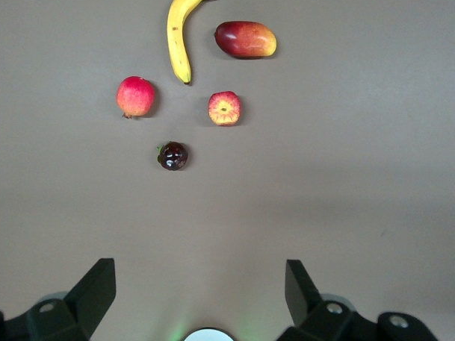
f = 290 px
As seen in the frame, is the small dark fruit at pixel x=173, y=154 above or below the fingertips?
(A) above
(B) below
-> (A)
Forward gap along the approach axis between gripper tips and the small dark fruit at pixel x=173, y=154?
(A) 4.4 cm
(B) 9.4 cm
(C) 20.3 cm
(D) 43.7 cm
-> (D)
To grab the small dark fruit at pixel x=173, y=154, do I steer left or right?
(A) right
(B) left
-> (B)
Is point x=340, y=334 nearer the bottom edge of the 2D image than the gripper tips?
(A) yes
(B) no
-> (A)
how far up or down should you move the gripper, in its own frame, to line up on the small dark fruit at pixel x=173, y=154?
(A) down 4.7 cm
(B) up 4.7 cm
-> (B)
